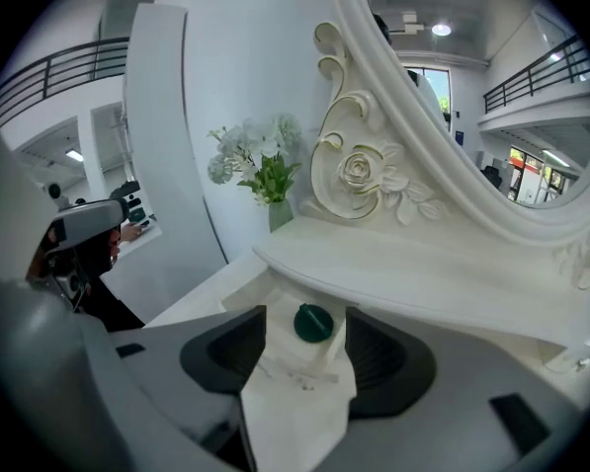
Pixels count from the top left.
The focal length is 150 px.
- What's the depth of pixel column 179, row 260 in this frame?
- Roughly 25.1 inches from the viewpoint.
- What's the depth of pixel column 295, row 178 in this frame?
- Roughly 11.2 inches from the viewpoint.
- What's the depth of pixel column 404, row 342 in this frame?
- Roughly 1.8 inches from the viewpoint.
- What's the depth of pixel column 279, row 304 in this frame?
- Roughly 9.0 inches from the viewpoint.
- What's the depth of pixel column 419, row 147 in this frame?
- Roughly 5.0 inches from the viewpoint.
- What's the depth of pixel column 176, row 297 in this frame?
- Roughly 25.5 inches from the viewpoint.
